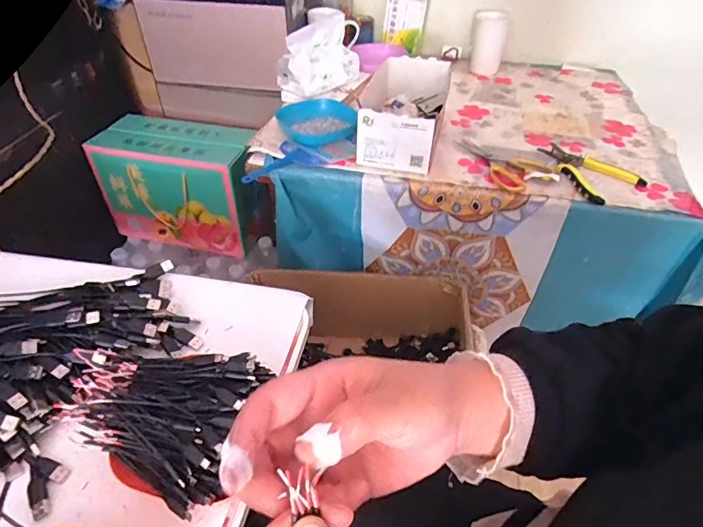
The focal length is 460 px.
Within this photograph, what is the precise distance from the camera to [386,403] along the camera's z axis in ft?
0.72

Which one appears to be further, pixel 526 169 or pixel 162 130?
pixel 162 130

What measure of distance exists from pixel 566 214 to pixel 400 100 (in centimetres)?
32.6

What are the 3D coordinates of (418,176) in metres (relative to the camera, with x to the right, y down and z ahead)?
(0.109, -0.142, 0.740)

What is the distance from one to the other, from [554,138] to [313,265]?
51.0 centimetres

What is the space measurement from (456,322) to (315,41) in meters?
0.60

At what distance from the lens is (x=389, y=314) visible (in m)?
0.90

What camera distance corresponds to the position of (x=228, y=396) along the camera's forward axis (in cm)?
37.9

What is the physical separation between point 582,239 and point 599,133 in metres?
0.26

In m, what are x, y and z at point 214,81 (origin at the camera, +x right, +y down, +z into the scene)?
(-0.291, -0.386, 0.967)

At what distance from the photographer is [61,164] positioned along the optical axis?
0.96 meters

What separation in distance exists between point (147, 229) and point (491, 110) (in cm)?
79.5

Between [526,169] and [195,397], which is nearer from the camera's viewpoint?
[195,397]

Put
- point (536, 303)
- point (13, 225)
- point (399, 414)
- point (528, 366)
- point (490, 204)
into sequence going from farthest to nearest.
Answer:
point (13, 225)
point (536, 303)
point (490, 204)
point (528, 366)
point (399, 414)

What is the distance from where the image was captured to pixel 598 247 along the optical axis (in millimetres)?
732

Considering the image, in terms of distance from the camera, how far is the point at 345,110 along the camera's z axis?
33.35 inches

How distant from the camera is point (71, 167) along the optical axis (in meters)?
0.97

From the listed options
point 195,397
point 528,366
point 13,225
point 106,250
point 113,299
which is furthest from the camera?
point 106,250

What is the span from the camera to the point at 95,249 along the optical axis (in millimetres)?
1047

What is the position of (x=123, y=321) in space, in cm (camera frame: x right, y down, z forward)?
(-24.6, 6.2, 49.2)

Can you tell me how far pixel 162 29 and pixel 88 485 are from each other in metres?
0.85

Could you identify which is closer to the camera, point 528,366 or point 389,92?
point 528,366

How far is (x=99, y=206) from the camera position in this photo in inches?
40.51
